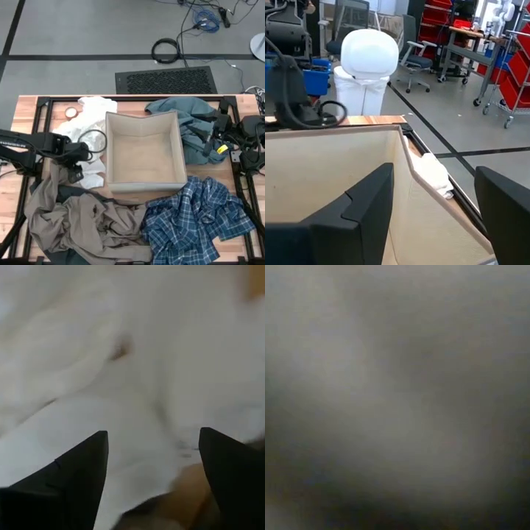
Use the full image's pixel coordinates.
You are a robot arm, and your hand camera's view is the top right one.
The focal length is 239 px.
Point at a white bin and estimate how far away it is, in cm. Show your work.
Position in the image: (367, 66)
Opposite edges: (340, 65), (388, 80)
Apparent size = √((388 − 340)² + (80 − 65)²) = 50 px
True size ≈ 40.7 cm
Distance from the camera = focal length × true size ÷ apparent size = 239 × 40.7 ÷ 50 = 194.5 cm
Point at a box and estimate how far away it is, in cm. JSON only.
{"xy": [287, 177], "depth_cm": 35.7}
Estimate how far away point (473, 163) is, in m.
2.202
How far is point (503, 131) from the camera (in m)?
2.999
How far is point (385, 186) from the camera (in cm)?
8.4
